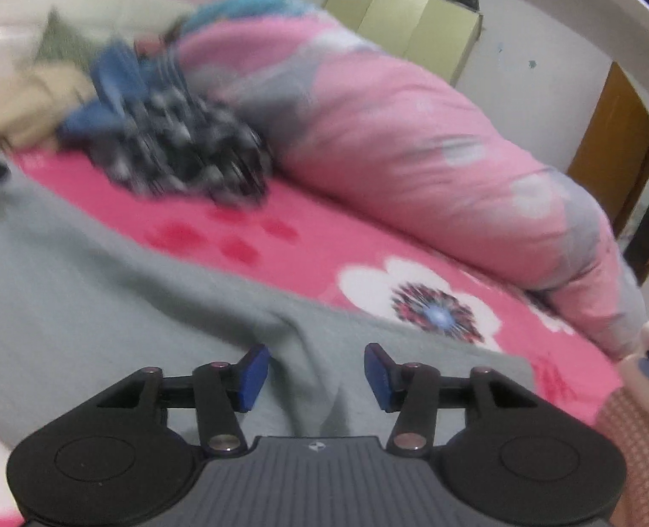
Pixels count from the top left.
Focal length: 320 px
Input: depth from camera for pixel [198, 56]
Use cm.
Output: 51.8
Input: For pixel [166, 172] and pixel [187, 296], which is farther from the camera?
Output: pixel [166, 172]
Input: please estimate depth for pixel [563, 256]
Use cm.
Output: 50.2
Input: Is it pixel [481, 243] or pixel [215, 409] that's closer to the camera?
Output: pixel [215, 409]
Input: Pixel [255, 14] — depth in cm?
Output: 52.6
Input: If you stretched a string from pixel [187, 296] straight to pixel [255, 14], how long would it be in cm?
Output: 64.8
